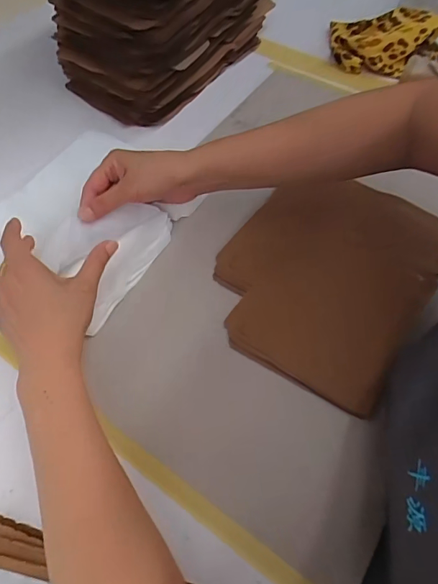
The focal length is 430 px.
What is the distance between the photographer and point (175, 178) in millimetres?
410

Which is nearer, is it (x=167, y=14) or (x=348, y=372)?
(x=348, y=372)

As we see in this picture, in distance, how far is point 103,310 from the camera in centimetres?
42.2

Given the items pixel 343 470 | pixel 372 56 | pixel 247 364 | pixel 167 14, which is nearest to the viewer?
pixel 343 470

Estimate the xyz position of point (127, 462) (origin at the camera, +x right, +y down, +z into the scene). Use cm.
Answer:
(-7.6, 14.0, 36.2)

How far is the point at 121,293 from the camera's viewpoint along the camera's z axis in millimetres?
436

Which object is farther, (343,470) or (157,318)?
(157,318)

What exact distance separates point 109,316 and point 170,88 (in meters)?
0.311

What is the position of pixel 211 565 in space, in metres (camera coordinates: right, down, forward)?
(-0.006, 0.203, 0.331)

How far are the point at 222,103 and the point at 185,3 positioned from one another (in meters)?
0.169

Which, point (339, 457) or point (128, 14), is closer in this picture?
point (339, 457)

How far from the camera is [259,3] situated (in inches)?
23.74

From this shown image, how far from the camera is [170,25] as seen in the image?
460 mm

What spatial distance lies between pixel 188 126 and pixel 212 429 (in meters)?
0.408

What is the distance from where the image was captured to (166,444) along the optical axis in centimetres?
37.2

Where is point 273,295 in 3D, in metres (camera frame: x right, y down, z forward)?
(0.056, 0.003, 0.441)

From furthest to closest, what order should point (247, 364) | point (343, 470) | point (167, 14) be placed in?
1. point (167, 14)
2. point (247, 364)
3. point (343, 470)

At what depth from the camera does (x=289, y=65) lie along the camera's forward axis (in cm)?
62.6

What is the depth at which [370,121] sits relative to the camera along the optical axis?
372mm

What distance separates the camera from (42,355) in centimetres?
30.3

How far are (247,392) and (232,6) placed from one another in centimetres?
50.1

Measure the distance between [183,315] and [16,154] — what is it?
523mm

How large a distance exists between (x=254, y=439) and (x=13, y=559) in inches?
7.95
